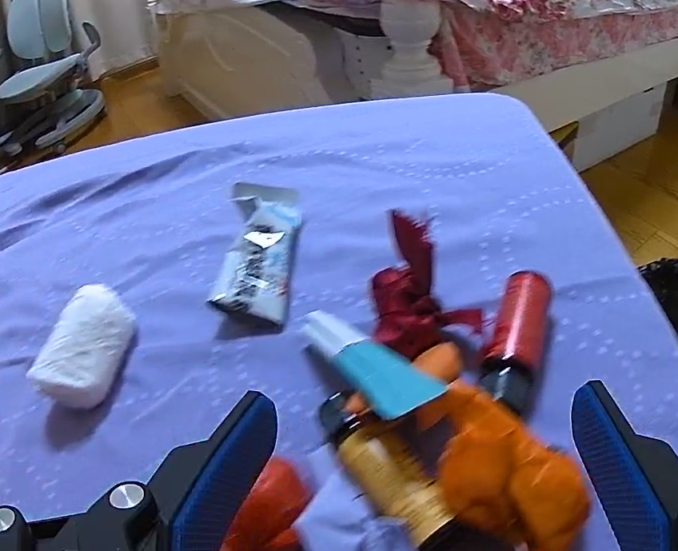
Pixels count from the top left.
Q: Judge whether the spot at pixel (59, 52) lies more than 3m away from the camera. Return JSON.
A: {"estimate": false}
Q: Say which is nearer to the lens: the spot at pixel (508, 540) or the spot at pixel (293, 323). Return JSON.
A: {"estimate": "spot at pixel (508, 540)"}
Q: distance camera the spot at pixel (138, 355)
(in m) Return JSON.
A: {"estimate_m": 0.241}
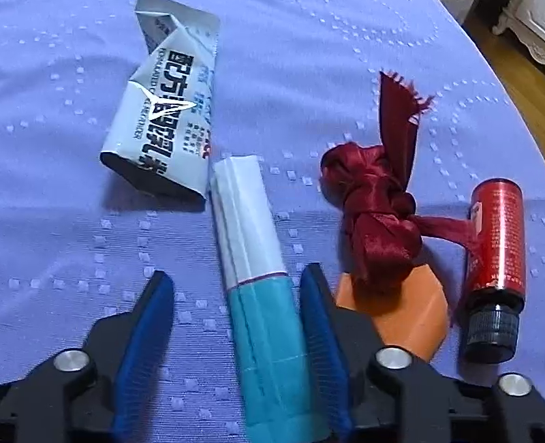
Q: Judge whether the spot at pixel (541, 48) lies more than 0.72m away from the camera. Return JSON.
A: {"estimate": true}
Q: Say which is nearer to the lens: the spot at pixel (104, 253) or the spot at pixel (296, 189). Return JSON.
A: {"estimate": "spot at pixel (104, 253)"}
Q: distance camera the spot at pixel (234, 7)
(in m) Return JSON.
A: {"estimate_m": 0.216}
